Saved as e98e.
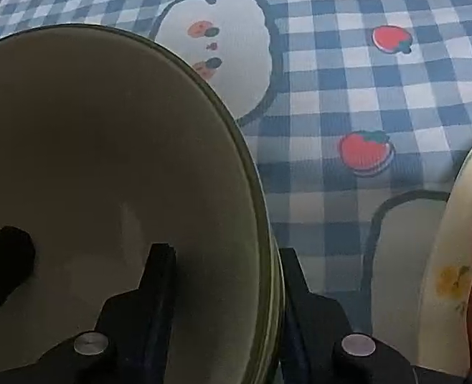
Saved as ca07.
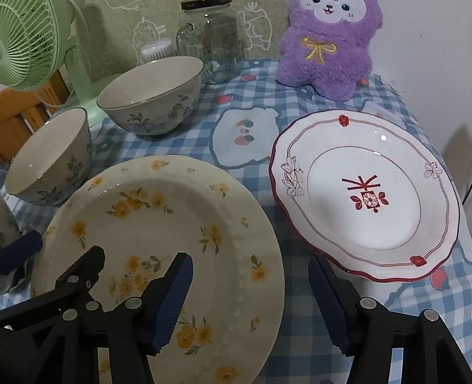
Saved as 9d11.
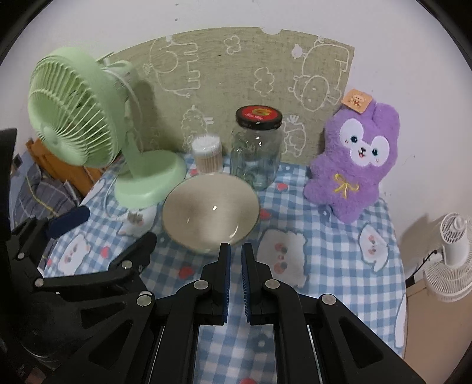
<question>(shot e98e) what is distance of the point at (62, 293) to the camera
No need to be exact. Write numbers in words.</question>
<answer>Fourteen centimetres.</answer>
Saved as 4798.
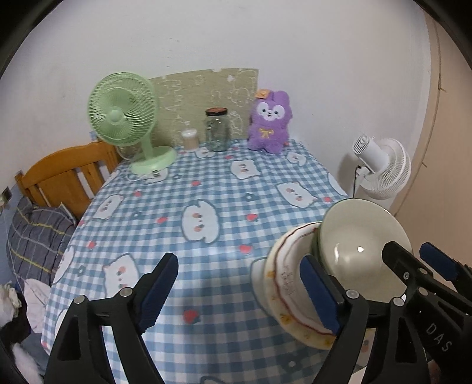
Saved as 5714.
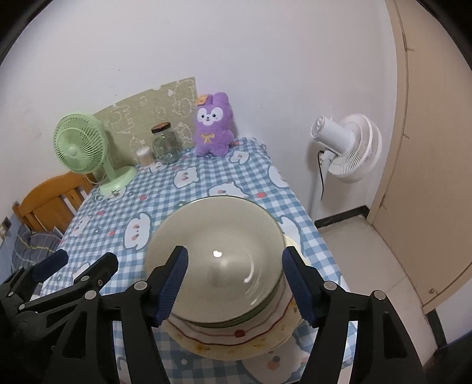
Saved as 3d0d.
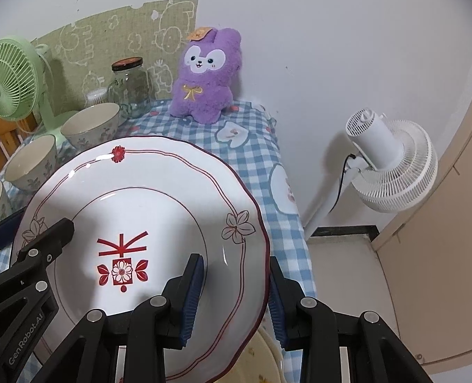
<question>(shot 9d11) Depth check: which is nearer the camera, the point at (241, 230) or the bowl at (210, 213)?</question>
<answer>The point at (241, 230).</answer>
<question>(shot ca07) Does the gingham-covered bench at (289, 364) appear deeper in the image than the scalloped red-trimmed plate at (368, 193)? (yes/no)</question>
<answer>No.</answer>
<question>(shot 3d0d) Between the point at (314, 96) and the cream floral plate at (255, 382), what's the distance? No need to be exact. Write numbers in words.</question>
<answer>Sixty-two centimetres.</answer>
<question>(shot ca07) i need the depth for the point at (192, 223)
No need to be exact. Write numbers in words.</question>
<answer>Seventeen centimetres.</answer>
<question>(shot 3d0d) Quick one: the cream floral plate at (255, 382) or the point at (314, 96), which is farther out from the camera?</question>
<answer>The point at (314, 96).</answer>
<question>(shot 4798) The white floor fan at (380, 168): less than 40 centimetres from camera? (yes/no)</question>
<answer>No.</answer>
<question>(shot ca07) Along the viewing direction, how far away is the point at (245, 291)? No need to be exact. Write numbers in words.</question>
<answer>Twelve centimetres.</answer>
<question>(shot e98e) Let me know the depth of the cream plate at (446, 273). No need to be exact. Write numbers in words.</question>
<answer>Twelve centimetres.</answer>
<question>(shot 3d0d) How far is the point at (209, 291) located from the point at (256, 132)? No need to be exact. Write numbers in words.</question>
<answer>Thirty-seven centimetres.</answer>
